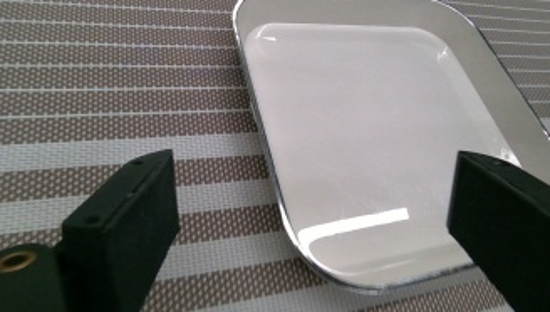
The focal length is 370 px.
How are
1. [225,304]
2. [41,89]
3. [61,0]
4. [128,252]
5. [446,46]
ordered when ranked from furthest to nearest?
1. [446,46]
2. [61,0]
3. [41,89]
4. [225,304]
5. [128,252]

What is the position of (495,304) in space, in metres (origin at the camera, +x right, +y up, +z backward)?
(0.092, -0.062, -0.149)

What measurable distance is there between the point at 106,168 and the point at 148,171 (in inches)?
2.47

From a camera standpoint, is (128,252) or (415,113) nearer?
(128,252)

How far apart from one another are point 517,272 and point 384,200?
0.086 metres

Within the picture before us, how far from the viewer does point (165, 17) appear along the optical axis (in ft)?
0.591

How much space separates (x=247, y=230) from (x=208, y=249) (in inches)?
0.63

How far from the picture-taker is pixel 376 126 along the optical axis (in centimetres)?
17.9

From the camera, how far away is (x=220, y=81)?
0.555ft

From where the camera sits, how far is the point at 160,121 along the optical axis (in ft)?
0.500

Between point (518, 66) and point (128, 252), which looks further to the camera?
point (518, 66)

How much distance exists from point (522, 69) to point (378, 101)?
12.0 centimetres

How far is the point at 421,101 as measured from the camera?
0.195 meters

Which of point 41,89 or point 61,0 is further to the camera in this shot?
point 61,0

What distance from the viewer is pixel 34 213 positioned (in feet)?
0.409

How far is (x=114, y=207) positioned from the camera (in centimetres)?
7.0

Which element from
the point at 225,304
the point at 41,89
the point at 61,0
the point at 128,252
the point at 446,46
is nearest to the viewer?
the point at 128,252

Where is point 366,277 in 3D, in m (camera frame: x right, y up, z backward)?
(0.036, -0.047, -0.142)

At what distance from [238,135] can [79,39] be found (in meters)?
0.083

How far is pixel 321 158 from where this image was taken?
16.3cm

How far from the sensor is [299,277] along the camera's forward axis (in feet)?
0.446

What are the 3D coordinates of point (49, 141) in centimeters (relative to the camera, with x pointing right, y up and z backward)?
(-8.5, 0.5, -13.7)

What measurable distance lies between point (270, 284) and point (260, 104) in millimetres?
79
